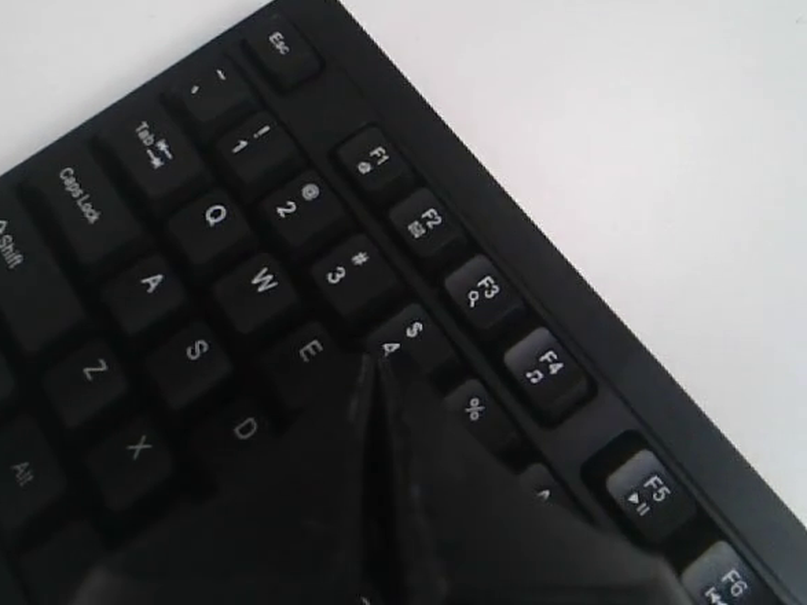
<question>For the fingers to point straight at the keyboard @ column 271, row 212, how much horizontal and vertical travel is needed, in mm?</question>
<answer>Roughly 22 mm left and 29 mm up.</answer>
<question>Along the tool's pointing axis, how far past the tip is the keyboard, in mm?</question>
<answer>The keyboard: 40 mm.</answer>
